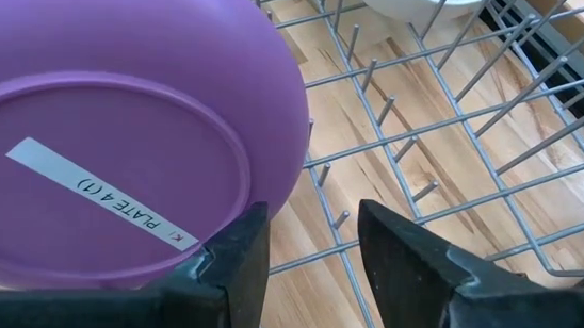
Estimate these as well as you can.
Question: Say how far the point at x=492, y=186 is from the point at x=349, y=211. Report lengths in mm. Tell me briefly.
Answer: distance from the point at x=492, y=186 to the point at x=349, y=211 is roughly 128 mm

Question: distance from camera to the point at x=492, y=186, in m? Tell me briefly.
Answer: In this image, the depth of the point at x=492, y=186 is roughly 0.301 m.

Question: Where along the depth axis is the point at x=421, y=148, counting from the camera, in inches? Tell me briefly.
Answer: From the viewpoint of this photo, the point at x=421, y=148 is 12.3 in away.

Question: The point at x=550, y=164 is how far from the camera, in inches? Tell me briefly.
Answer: The point at x=550, y=164 has a depth from the camera of 12.2 in.

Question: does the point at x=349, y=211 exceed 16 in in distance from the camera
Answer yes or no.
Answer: no

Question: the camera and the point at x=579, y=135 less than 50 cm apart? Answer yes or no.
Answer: yes

